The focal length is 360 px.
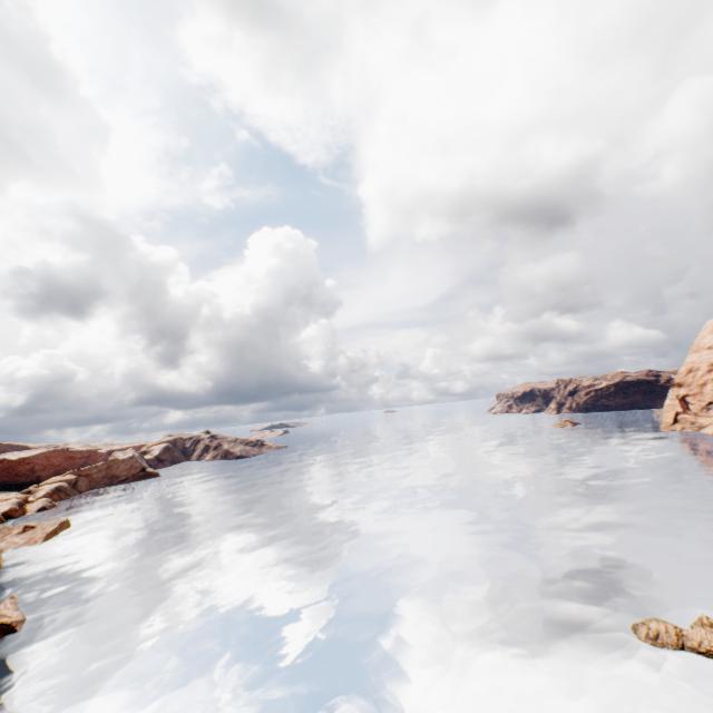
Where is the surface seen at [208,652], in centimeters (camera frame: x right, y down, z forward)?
(-1000, 2004, 2416)

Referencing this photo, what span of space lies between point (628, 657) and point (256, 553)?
33.8m

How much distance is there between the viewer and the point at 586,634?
21.8m

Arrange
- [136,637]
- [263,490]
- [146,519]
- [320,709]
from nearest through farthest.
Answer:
[320,709] < [136,637] < [146,519] < [263,490]

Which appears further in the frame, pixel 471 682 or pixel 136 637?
pixel 136 637

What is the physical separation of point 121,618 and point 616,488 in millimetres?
58042

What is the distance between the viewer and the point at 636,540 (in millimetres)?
32969

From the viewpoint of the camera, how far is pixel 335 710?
726 inches

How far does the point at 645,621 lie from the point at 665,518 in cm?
2070

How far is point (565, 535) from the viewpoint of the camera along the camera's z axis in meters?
35.8

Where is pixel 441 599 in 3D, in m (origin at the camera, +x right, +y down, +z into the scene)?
(6.50, 18.55, 27.17)

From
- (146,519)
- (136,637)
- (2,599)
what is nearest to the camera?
(136,637)

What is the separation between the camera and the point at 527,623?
76.9ft

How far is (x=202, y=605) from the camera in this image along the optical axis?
30.2m

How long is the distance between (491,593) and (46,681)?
101ft

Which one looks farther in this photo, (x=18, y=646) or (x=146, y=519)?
(x=146, y=519)

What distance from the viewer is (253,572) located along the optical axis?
35562 millimetres

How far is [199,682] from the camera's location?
2148cm

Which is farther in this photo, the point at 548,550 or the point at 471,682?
the point at 548,550

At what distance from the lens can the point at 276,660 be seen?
22672 millimetres

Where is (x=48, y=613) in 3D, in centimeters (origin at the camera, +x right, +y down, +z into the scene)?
(-2760, 2300, 3194)

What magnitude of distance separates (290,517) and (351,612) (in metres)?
27.1

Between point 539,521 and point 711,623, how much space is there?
19.7 m
